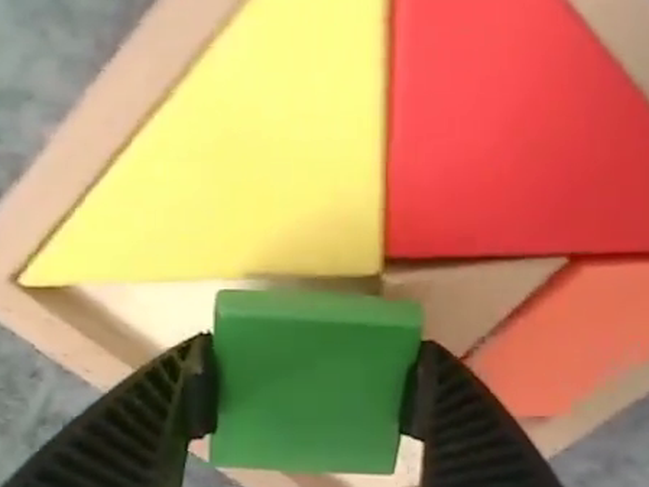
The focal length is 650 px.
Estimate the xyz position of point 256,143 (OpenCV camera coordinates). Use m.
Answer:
(-0.012, -0.017, 0.114)

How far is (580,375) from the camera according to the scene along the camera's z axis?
14.1cm

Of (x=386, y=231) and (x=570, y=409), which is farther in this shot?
(x=570, y=409)

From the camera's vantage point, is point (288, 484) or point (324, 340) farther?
point (288, 484)

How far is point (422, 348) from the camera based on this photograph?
0.115 meters

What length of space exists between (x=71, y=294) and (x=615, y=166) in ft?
0.345

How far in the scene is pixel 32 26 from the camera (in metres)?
0.112

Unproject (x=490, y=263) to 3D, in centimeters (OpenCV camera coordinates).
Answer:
(3.1, 0.4, 12.7)

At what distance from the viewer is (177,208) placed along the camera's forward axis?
0.118 meters

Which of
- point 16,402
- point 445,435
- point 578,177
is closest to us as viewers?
point 445,435

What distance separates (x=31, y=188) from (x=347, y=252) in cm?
5.8

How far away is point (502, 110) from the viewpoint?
4.54 inches

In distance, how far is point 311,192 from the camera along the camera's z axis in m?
0.118

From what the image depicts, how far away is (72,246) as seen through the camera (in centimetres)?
11.9

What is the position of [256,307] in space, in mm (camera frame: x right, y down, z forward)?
(-12, 11, 111)

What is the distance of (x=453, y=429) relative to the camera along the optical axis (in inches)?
3.96

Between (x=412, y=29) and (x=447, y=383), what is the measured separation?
5.8 centimetres

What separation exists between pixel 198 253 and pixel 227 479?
0.223 feet

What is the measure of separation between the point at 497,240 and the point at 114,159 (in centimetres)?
7.1

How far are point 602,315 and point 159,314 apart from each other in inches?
3.48

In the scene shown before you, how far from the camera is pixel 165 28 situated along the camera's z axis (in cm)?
10.4

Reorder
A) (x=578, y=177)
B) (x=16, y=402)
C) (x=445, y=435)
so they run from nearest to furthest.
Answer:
1. (x=445, y=435)
2. (x=578, y=177)
3. (x=16, y=402)
